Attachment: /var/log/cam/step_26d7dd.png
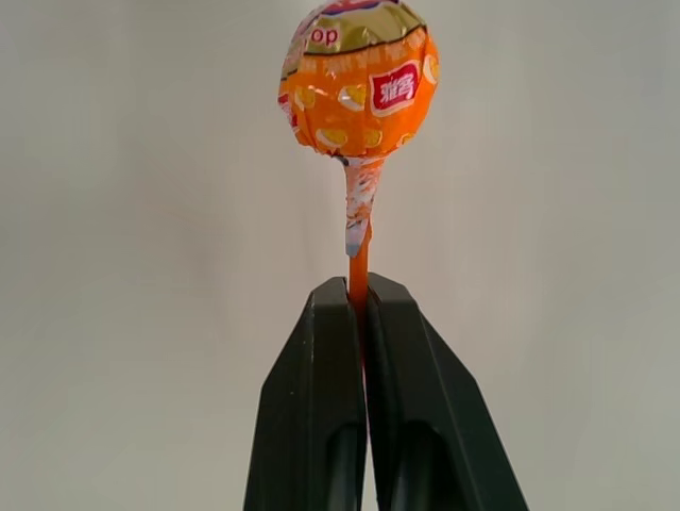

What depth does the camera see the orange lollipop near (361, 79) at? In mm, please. 75
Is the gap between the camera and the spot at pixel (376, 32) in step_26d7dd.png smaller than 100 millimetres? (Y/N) Y
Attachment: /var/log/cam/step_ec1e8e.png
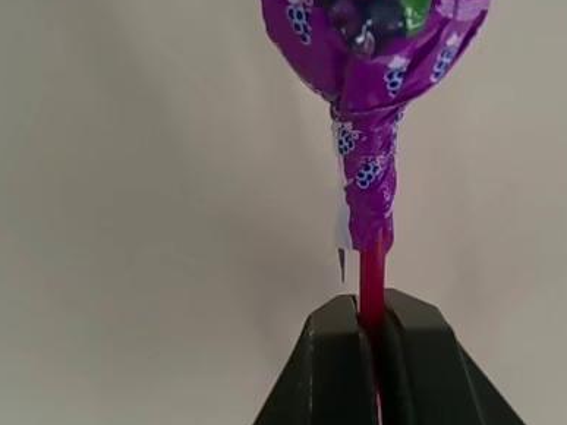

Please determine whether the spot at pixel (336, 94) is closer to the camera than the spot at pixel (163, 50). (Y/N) Y
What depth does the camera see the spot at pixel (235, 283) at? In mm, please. 110
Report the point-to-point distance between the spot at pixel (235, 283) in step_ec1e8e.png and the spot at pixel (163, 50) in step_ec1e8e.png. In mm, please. 44
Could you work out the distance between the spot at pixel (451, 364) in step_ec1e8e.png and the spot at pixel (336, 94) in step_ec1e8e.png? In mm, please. 36
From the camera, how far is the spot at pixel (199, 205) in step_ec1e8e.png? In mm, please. 111
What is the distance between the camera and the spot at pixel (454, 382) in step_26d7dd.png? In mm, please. 65
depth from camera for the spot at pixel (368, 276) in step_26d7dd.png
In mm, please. 89
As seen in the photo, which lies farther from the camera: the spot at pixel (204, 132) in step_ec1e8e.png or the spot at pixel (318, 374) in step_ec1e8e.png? spot at pixel (204, 132) in step_ec1e8e.png
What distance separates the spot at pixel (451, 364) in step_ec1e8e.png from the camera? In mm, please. 69
